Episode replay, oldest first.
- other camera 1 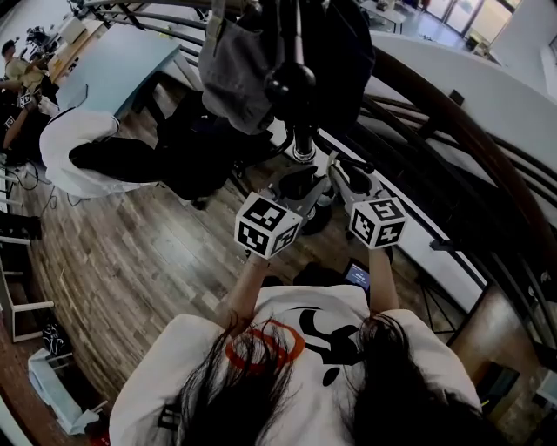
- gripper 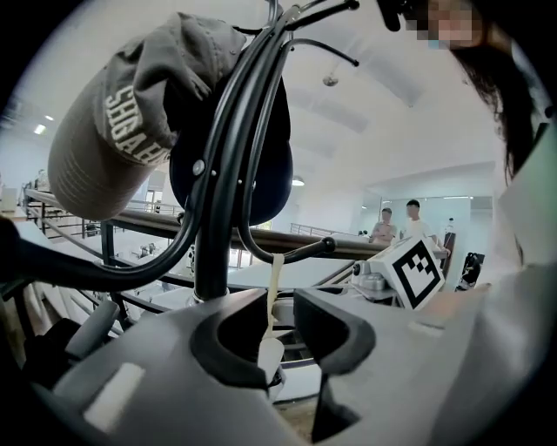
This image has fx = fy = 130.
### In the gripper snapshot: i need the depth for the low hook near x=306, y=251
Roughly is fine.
Close to 0.15 meters.

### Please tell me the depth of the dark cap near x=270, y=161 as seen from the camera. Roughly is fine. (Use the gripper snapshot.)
It's 0.16 meters away.

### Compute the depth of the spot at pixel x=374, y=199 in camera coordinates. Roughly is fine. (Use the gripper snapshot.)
Depth: 3.45 meters.

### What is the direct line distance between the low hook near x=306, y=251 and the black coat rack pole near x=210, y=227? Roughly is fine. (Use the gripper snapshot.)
It's about 0.11 meters.

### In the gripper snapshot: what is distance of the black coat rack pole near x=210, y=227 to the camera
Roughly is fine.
It's about 0.10 meters away.

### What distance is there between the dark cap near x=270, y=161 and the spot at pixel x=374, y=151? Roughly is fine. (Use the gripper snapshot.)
Looks like 3.50 meters.

